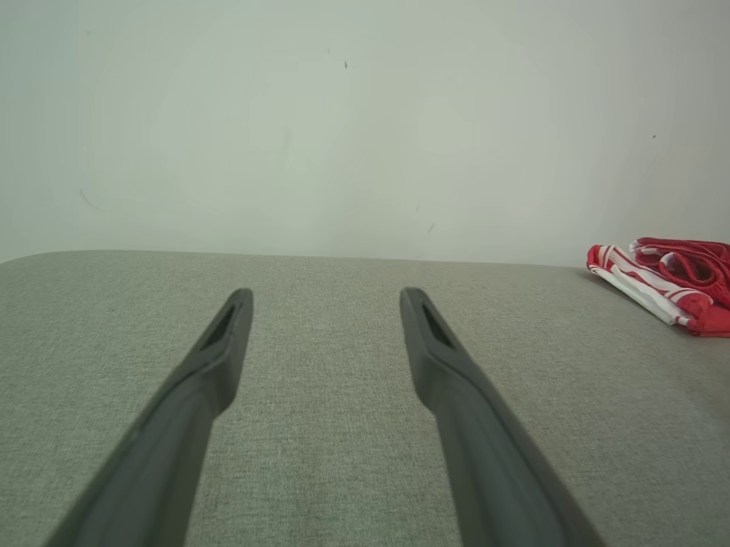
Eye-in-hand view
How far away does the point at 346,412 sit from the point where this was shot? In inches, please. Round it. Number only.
9

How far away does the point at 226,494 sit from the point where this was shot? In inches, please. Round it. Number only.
7

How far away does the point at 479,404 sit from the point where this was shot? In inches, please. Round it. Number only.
3

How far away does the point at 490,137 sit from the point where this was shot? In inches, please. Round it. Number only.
23

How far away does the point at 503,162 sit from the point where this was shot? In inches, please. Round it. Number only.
24

